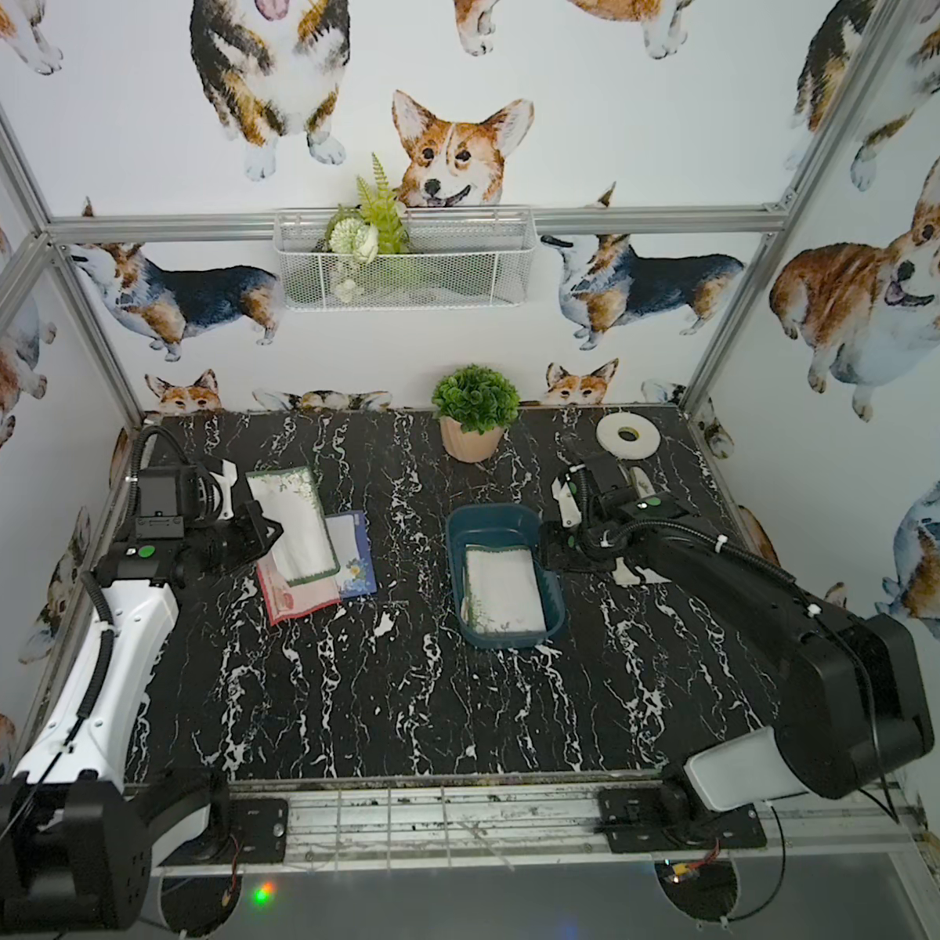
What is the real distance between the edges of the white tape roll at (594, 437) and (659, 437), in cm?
13.3
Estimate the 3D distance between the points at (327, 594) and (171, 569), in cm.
43.8
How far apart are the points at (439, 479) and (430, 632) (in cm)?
31.2
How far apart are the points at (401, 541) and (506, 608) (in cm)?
21.5
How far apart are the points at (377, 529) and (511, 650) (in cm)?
30.8
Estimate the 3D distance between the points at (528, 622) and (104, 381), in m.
0.910
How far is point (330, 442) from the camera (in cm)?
119.0
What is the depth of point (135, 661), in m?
0.487
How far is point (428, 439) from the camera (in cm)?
119.3
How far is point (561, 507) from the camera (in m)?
0.820
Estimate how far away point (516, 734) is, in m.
0.832
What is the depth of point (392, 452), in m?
1.177
